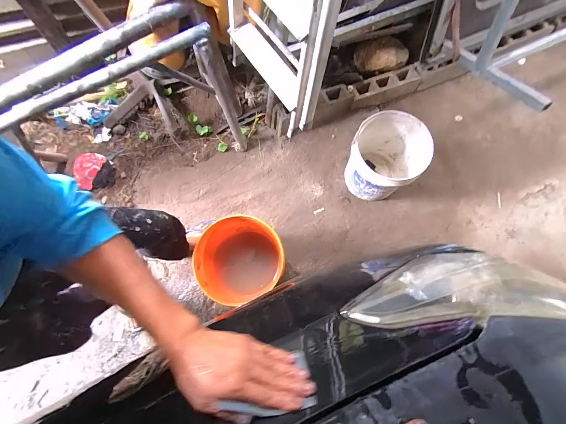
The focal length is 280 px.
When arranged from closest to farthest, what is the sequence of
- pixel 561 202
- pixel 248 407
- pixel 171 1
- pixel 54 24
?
pixel 248 407
pixel 171 1
pixel 54 24
pixel 561 202

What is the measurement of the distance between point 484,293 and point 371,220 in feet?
2.86

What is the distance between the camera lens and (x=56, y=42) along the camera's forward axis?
51.87 inches

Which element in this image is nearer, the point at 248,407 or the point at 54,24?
the point at 248,407

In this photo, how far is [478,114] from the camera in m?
1.50

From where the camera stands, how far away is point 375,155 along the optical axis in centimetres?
136.0

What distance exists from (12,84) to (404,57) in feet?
5.37

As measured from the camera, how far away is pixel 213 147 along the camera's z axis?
140.9 cm

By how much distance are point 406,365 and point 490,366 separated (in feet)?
0.34

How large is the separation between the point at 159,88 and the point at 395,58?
1213 millimetres

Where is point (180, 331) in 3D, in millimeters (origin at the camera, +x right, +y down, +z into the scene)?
(-131, 153, 352)

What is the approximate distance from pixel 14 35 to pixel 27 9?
0.493ft

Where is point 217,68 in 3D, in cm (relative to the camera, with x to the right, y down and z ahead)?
(-31.3, -69.2, 133.2)

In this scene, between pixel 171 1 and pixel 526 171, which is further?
pixel 526 171

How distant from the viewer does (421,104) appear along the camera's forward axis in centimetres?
149.5

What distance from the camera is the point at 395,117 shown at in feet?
3.67

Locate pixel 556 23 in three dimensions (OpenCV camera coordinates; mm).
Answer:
(1515, -1045, 1532)

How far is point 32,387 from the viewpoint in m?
1.15

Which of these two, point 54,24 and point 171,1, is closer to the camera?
point 171,1

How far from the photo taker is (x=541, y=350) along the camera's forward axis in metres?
0.38

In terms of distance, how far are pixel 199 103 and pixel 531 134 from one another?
1738mm

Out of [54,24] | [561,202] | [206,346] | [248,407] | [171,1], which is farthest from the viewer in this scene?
[561,202]

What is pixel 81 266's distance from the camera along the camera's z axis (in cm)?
33.6
